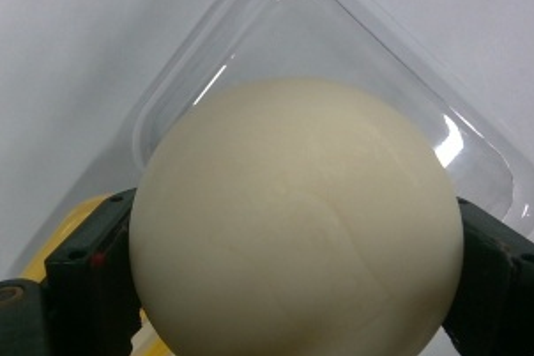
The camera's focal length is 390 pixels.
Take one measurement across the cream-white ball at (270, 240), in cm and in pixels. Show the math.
Actual size ~ 6.7 cm
Edges: (131, 240), (462, 240)
Size in the image = 462 - 131 = 331 px
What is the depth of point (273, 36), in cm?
14.3
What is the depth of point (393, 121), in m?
0.07
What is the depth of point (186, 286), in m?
0.07
